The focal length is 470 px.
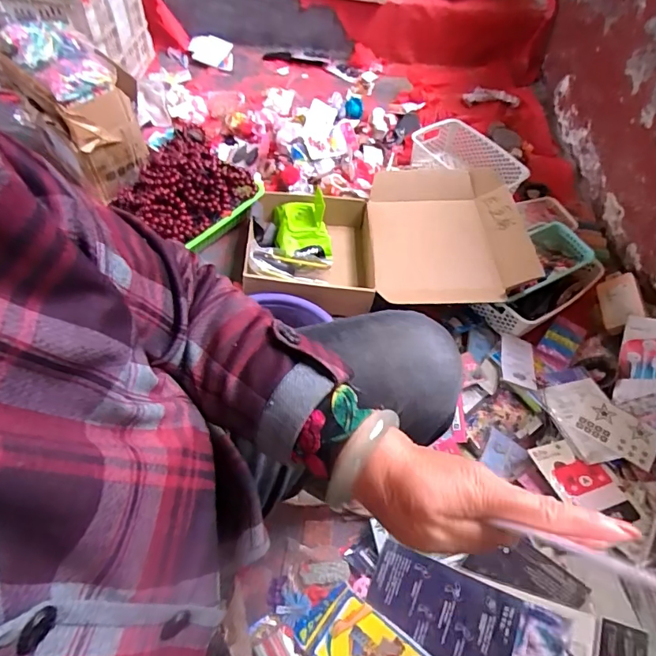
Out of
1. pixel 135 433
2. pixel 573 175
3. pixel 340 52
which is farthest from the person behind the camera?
pixel 340 52

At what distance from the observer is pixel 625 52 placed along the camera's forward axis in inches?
46.13

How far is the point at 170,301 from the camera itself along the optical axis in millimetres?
321

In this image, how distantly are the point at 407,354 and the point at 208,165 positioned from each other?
34.71 inches

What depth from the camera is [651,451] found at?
80.6 centimetres

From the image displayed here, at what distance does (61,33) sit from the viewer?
1053mm

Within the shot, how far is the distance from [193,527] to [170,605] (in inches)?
1.67

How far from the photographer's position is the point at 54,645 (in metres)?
0.20

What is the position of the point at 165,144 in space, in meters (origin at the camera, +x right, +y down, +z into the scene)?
(-0.460, -0.522, 1.350)

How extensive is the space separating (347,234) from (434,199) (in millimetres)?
243

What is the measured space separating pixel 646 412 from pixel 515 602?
0.43 m

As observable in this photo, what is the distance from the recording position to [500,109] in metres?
1.56

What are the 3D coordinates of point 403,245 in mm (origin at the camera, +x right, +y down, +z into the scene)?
(188, -203, 1154)

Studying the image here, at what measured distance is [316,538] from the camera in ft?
2.59

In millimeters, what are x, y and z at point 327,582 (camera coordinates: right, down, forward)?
(-1, 401, 739)

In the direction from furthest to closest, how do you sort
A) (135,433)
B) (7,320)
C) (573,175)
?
(573,175)
(135,433)
(7,320)

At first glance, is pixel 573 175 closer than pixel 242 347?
No

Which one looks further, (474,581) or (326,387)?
(474,581)

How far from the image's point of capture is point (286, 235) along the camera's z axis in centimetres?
106.7

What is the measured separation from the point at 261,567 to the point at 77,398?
24.72 inches

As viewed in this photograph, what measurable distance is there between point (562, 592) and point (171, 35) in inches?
77.08

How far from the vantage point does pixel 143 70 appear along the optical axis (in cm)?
159.6

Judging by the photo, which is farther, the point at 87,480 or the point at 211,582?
the point at 211,582
